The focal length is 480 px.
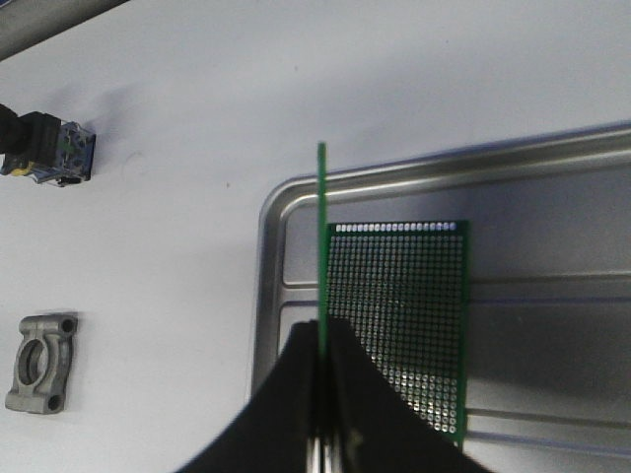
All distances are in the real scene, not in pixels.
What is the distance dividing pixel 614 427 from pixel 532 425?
2.3 centimetres

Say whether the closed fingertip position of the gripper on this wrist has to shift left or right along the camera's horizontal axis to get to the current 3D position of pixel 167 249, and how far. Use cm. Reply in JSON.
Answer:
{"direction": "left", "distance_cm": 8.1}

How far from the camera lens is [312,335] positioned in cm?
10.4

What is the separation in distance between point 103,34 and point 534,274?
1.068 feet

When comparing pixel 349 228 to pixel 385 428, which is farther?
pixel 349 228

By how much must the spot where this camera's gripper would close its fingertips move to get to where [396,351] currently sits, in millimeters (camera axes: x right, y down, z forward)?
(29, 16, 68)

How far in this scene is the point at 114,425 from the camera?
249 mm

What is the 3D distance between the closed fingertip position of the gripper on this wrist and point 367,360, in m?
0.025

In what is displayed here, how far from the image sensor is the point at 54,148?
0.293 m

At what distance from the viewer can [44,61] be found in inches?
14.93

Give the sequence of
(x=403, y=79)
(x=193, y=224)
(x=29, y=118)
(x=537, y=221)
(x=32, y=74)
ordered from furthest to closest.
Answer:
1. (x=32, y=74)
2. (x=29, y=118)
3. (x=193, y=224)
4. (x=403, y=79)
5. (x=537, y=221)

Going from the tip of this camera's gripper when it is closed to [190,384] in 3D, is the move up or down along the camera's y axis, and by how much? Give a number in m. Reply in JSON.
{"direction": "down", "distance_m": 0.044}

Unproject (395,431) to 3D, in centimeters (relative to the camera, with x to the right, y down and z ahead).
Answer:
(1.2, 3.0, 7.0)

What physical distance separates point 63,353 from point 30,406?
32 millimetres

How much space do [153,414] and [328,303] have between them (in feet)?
0.359

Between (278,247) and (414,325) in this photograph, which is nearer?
(414,325)

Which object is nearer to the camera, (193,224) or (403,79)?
(403,79)

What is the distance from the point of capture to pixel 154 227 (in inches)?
10.72

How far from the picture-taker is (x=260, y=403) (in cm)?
7.9

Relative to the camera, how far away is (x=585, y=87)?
17.8cm

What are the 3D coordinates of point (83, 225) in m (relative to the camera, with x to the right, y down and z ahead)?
(-0.142, 0.000, 0.304)

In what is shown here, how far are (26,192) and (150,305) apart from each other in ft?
0.520

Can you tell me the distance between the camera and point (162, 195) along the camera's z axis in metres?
0.276

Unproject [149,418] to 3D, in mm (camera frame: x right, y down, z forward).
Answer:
(-80, 94, 239)

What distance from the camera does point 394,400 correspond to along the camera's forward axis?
0.260ft

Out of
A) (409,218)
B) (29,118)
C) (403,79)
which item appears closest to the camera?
(409,218)

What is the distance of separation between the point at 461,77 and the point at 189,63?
0.546 feet
